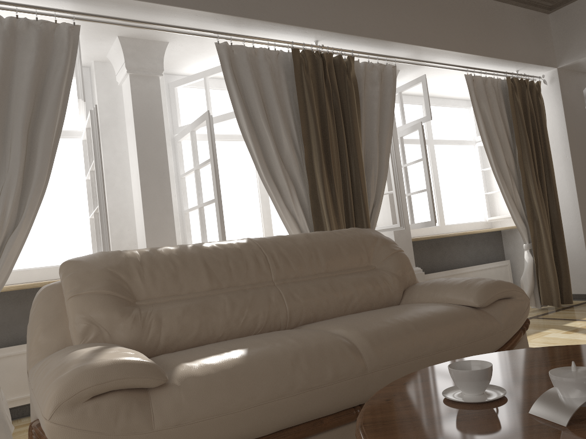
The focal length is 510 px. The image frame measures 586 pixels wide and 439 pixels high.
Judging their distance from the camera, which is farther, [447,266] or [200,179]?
[447,266]

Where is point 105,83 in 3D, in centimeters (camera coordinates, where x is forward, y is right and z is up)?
(359, -133, 96)

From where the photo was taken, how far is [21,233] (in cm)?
257

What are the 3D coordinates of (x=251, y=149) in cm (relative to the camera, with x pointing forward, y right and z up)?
(334, -27, 46)

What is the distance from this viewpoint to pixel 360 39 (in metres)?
3.75

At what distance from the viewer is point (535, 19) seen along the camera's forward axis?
4925 mm

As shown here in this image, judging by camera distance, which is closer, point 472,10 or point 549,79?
point 472,10

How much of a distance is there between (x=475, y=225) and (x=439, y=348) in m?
3.89

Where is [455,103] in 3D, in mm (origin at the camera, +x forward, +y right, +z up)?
(5713, 1833, 1311)

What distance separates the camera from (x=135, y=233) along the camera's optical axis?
358 centimetres

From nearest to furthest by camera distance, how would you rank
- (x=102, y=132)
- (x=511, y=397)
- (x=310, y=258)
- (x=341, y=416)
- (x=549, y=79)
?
(x=511, y=397)
(x=341, y=416)
(x=310, y=258)
(x=102, y=132)
(x=549, y=79)

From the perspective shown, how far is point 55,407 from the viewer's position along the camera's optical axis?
4.38 ft

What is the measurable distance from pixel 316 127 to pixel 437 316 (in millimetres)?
1727

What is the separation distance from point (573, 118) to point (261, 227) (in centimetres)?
335

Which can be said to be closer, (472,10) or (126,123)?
(126,123)

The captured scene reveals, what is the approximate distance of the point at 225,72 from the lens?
3.28m

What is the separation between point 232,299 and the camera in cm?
222

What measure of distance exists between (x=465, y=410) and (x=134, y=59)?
2.99 meters

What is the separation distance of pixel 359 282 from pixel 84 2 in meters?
2.13

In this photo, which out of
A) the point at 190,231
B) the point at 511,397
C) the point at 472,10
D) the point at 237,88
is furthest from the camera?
the point at 472,10

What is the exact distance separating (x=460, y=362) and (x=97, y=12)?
8.97 ft

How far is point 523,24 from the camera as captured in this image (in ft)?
15.8

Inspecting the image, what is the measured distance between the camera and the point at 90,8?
2872 millimetres
